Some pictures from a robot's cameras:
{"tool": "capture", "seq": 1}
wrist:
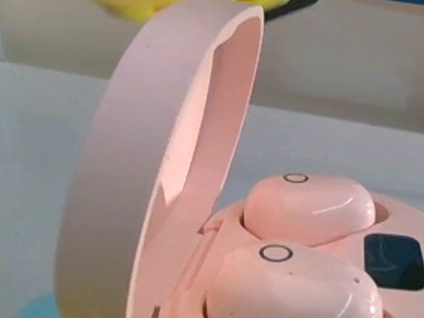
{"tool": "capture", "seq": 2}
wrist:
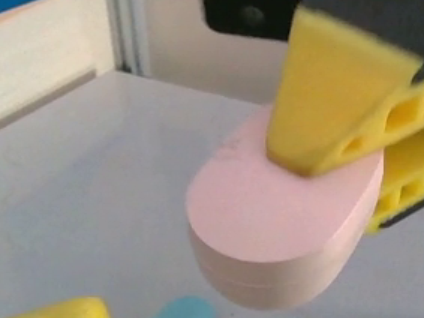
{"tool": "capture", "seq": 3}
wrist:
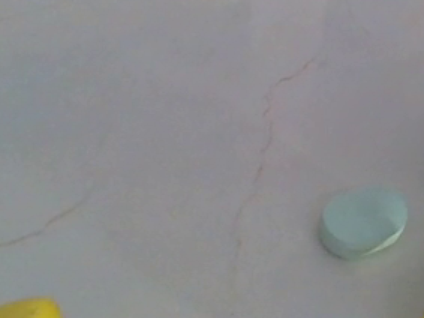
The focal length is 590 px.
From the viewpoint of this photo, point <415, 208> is 411mm away.
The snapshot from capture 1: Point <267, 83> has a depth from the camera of 772mm.
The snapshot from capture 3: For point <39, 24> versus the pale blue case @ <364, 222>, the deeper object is point <39, 24>.
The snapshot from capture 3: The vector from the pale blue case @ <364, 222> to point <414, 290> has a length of 53mm.
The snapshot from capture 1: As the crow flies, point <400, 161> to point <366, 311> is 565mm.
